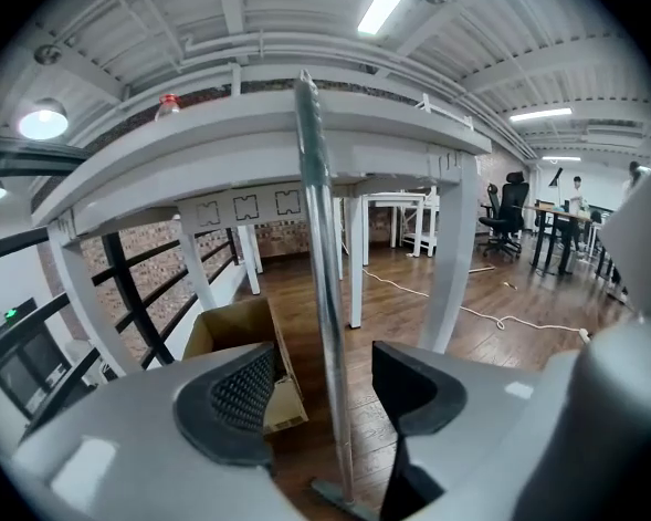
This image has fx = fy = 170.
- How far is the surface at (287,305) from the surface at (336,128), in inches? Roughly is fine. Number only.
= 44
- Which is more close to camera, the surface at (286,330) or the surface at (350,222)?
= surface at (350,222)
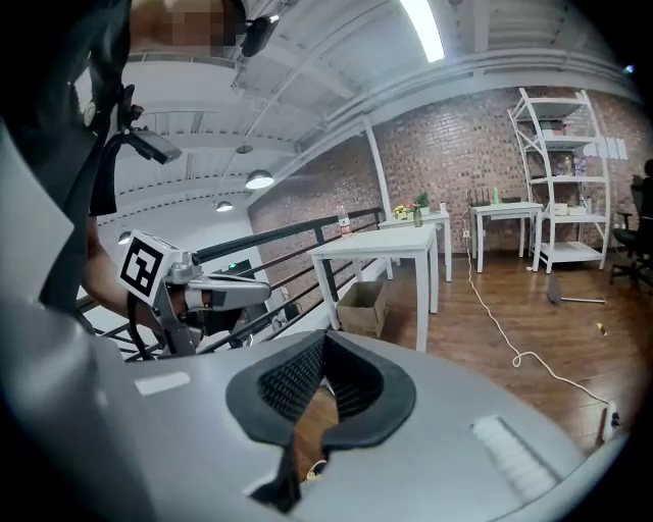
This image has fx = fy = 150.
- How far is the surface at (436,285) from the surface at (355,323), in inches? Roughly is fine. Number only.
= 28
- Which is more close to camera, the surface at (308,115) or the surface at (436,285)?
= surface at (436,285)
